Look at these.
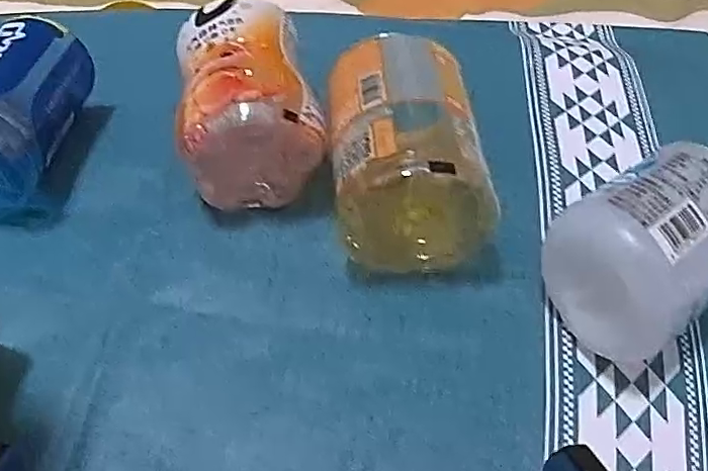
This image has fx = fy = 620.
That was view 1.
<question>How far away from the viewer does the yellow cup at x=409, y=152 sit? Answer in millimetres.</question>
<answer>200</answer>
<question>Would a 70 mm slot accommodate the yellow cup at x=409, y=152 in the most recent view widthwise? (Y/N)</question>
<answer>Y</answer>
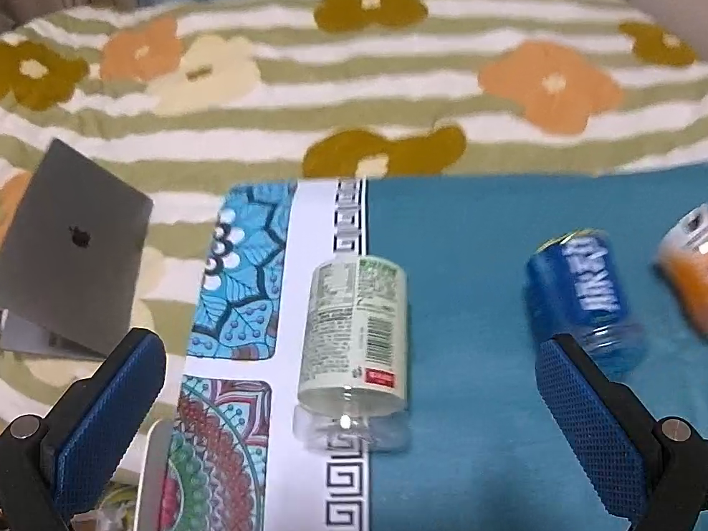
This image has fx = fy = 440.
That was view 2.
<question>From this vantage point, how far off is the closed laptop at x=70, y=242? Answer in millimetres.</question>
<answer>509</answer>
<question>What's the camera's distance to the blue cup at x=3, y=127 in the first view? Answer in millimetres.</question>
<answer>241</answer>
